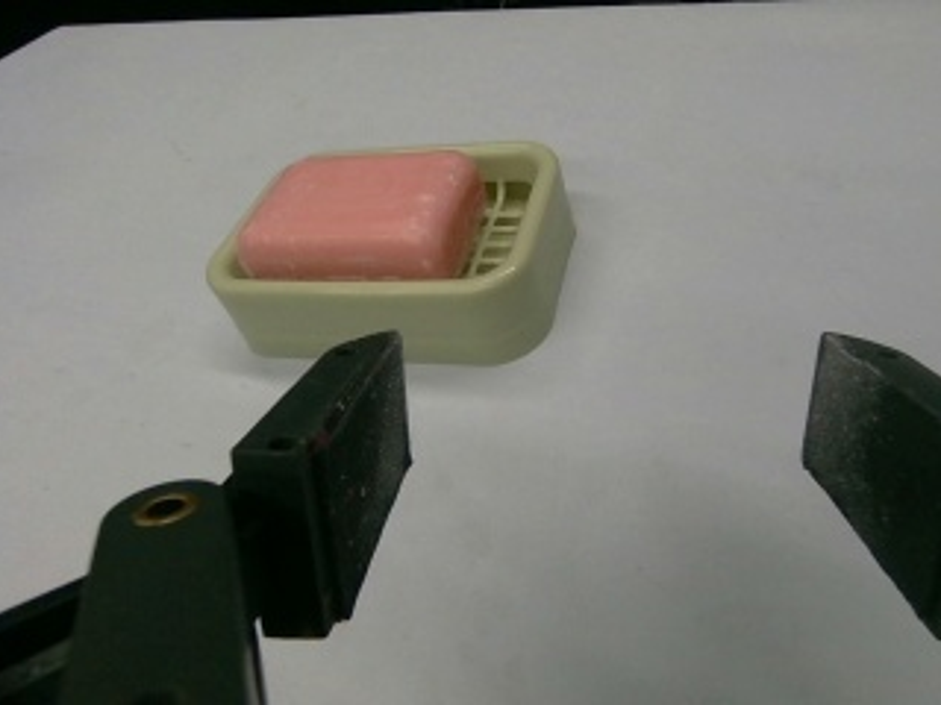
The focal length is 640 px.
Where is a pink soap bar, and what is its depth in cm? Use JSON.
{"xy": [363, 215], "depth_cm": 20.9}
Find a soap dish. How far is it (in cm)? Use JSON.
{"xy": [471, 318], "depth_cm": 20.1}
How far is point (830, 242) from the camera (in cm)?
22.7
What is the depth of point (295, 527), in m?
0.069
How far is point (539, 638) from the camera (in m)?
0.157
